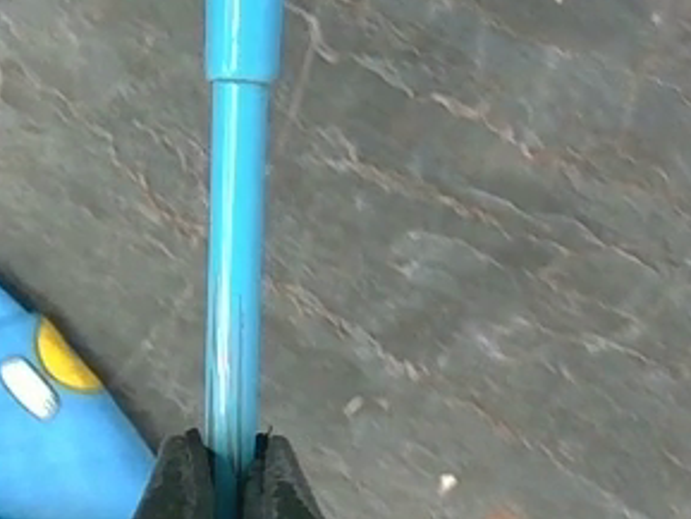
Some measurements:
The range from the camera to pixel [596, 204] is 0.26 m.
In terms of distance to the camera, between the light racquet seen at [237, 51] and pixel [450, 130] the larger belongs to pixel [450, 130].
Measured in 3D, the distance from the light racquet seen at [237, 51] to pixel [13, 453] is 0.14 m.
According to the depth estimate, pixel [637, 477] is 0.28 m from the camera.
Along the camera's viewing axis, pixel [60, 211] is 0.24 m out.
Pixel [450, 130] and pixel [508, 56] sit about 0.02 m from each other.
